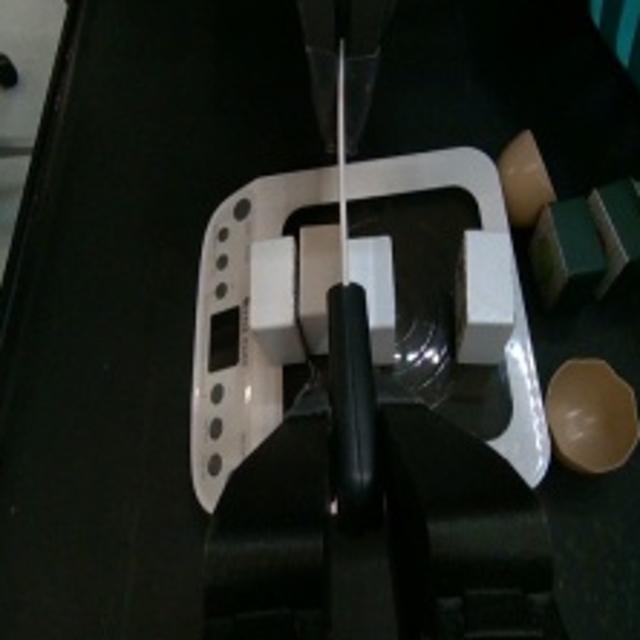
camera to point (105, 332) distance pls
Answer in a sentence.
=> The depth is 30.5 centimetres.
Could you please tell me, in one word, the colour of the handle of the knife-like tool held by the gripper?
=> Black
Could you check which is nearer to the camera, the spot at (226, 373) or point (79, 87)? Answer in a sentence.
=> The spot at (226, 373) is closer.
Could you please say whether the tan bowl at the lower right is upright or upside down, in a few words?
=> Upright, with its opening facing up
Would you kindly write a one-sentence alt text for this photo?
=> A robot gripper holds a thin-bladed tool over pale blocks on a light-framed appliance with buttons, with small bowls and green boxes beside it.
